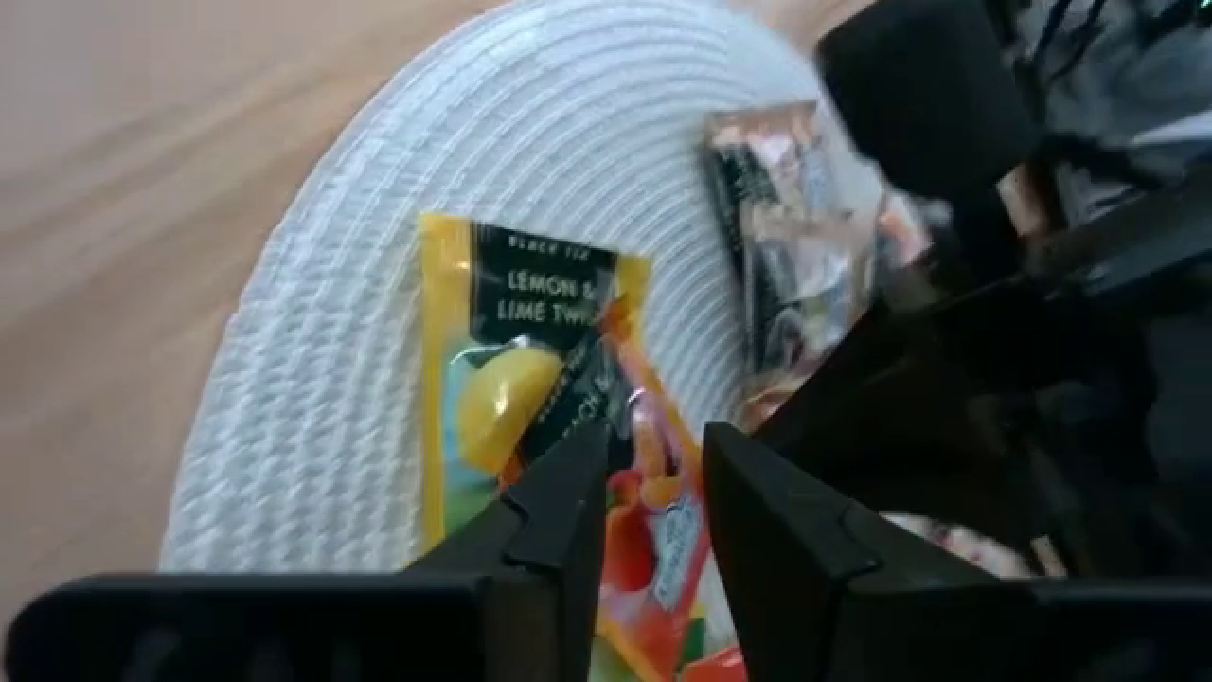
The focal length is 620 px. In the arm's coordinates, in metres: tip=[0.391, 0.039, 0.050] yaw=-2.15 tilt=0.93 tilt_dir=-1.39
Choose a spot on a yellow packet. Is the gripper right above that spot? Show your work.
Yellow packet: at (497, 360)
Spot straight below the gripper: (528, 461)
Error right in the image ≈ -0.010 m
Error up in the image ≈ 0.021 m
Image right, in the arm's axes = (cos(yaw), sin(yaw)) = (cos(-2.15), sin(-2.15)) = (-0.547, -0.837)
Image up, in the arm's axes = (-sin(yaw), cos(yaw)) = (0.837, -0.547)
Move = error right · image right + error up · image up = -0.010 · (-0.547, -0.837) + 0.021 · (0.837, -0.547) = (0.023, -0.003) m
Target = tip + move = (0.391, 0.039) + (0.023, -0.003) = (0.414, 0.036) m
Length of the move = √(0.023² + (-0.003)²) = 0.023 m
Lined up (within 0.02 m)? 0.023 ≥ 0.02, so no
